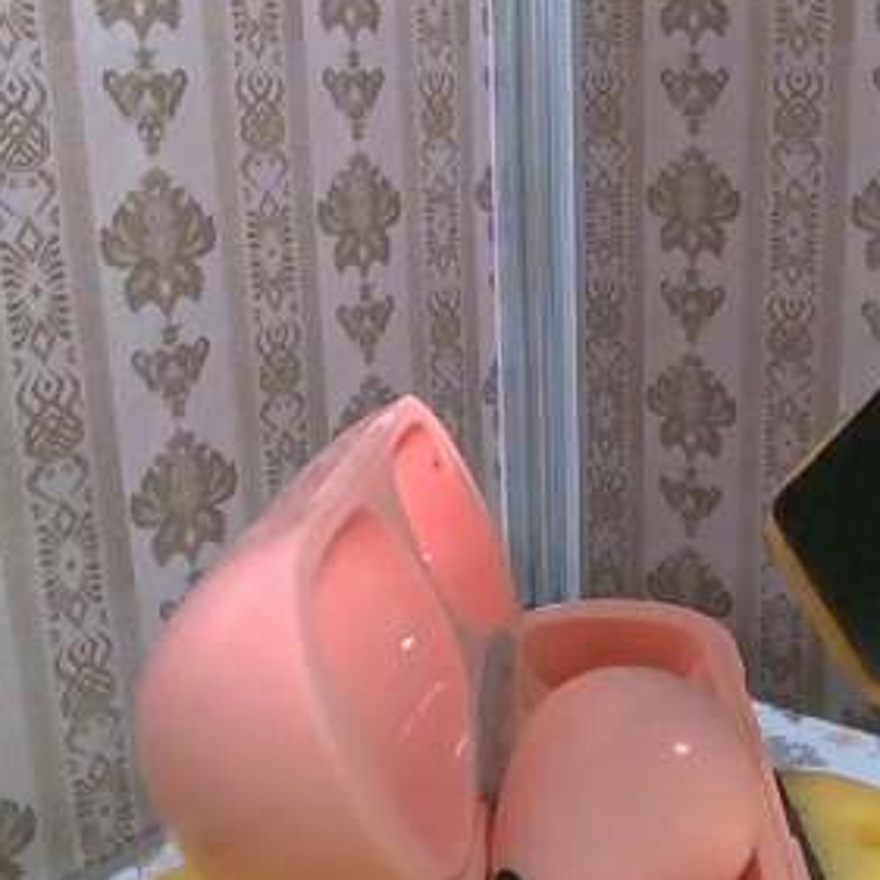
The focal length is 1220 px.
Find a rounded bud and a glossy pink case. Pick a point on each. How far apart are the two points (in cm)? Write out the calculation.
Rounded bud: pixel (602, 815), depth ~ 7.1 cm
Glossy pink case: pixel (320, 721), depth ~ 5.5 cm
Gap in the image plane ~ 1.6 cm
Depth gap = 7.1 - 5.5 = 1.6 cm
Total distance = sqrt(gap in the image plane**2 + depth gap**2) = sqrt(1.6**2 + 1.6**2) = 2.3 cm
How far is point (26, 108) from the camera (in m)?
0.541
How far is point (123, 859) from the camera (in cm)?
61.3
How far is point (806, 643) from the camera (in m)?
0.800
